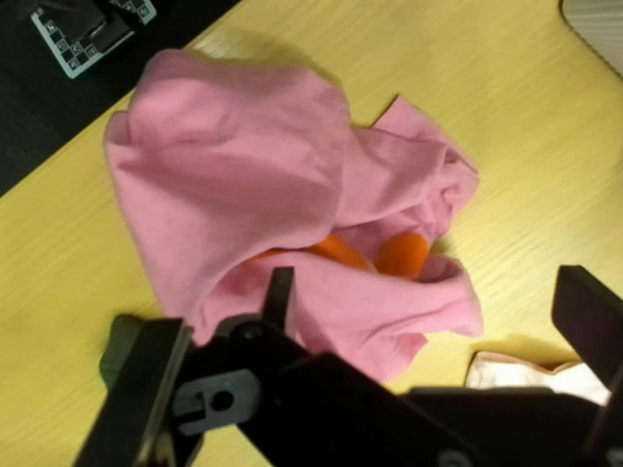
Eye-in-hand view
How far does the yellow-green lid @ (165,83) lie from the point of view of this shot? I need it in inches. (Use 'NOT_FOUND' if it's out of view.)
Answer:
NOT_FOUND
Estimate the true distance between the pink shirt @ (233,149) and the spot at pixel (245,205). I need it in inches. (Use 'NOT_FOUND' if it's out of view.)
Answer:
1.3 inches
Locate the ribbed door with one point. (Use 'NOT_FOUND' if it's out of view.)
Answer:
NOT_FOUND
